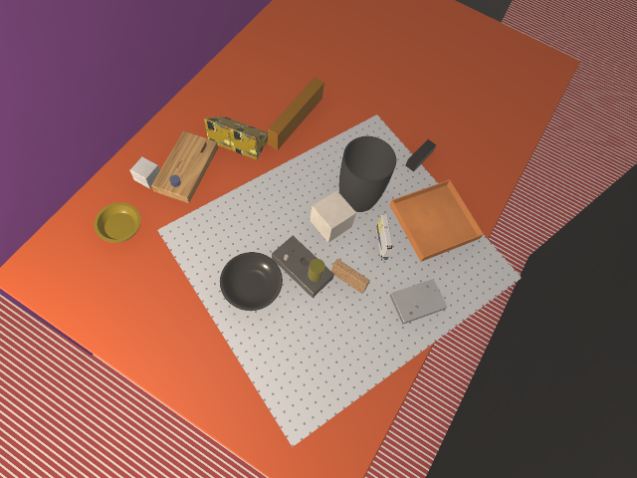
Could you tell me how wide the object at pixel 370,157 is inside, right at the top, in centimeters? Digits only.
8.3
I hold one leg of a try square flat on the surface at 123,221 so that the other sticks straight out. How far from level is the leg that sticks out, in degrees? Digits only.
90
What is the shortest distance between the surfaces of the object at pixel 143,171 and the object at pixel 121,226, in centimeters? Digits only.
4.9
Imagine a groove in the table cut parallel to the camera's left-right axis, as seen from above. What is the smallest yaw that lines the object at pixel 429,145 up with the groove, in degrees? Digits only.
49
